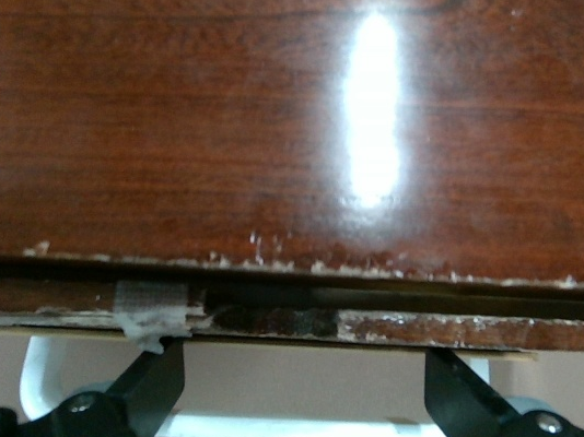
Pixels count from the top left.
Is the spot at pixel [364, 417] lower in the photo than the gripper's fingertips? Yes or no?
Yes.
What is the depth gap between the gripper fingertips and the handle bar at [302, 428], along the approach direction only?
Along the gripper's pointing direction, the handle bar at [302, 428] lies ahead of the fingertips by 2.7 cm.
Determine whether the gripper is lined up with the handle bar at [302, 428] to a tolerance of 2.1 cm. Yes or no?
No.
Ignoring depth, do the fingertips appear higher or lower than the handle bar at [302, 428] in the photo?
The fingertips are higher in the photo.
